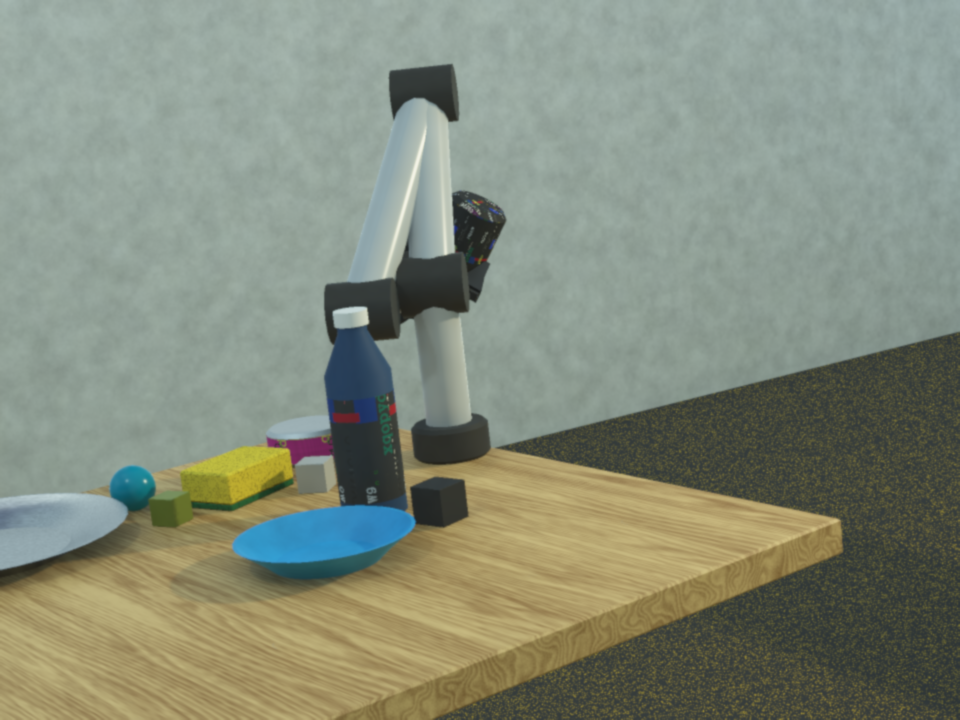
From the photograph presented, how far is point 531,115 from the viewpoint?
4794mm

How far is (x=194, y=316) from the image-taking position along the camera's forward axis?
171.98 inches

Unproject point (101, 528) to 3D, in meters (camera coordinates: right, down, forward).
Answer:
(-0.338, 0.150, 1.550)

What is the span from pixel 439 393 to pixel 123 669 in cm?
54.4

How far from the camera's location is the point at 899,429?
4576 millimetres

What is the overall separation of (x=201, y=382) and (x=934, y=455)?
6.038ft

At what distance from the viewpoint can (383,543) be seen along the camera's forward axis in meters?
1.437

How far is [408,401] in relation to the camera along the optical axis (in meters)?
4.704

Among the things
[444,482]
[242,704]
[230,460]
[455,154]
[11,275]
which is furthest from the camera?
[455,154]

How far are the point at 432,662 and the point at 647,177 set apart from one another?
3.939m

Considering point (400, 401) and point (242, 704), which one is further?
point (400, 401)

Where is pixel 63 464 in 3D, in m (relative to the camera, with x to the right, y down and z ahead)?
(-1.017, 0.255, 4.242)

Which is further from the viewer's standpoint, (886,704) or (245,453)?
(886,704)

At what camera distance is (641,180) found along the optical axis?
5.004m

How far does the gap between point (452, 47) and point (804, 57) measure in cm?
121.8

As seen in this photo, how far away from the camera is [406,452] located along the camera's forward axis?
5.780ft

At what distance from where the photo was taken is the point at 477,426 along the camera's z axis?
5.573 feet

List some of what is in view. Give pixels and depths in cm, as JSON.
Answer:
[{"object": "plate", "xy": [324, 540], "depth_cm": 147.1}, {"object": "block", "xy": [170, 509], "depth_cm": 157.6}]
